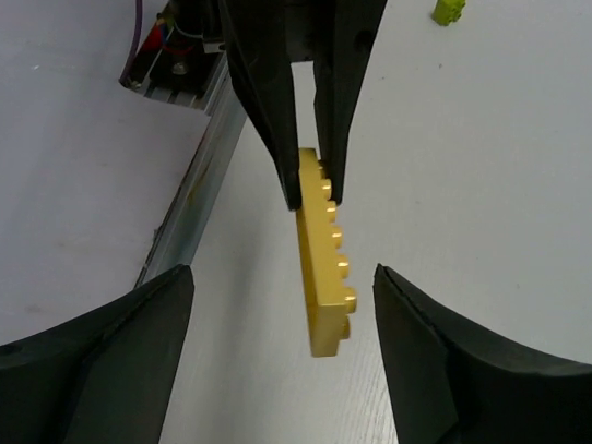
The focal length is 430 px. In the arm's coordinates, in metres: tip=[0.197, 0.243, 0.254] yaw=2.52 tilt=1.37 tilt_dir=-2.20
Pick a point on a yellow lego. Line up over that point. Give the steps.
Yellow lego: at (330, 301)
Where the gripper would land: (283, 379)
Offset right in the image: about 0.016 m
Offset up in the image: about -0.010 m (as if seen from straight overhead; perspective puts the point's pixel above the landing spot)
Image right, in the arm's axes = (cos(yaw), sin(yaw)) = (cos(2.52), sin(2.52)) = (-0.813, 0.582)
Image up, in the arm's axes = (-sin(yaw), cos(yaw)) = (-0.582, -0.813)
Move = offset right * image right + offset up * image up = 0.016 * (-0.813, 0.582) + (-0.010) * (-0.582, -0.813) = (-0.007, 0.017) m
Goal = tip + move = (0.197, 0.243) + (-0.007, 0.017) = (0.190, 0.260) m
Distance to move = sqrt((-0.007)^2 + 0.017^2) = 0.018 m
Lined up already (within 0.02 m)? 0.018 < 0.02, so yes
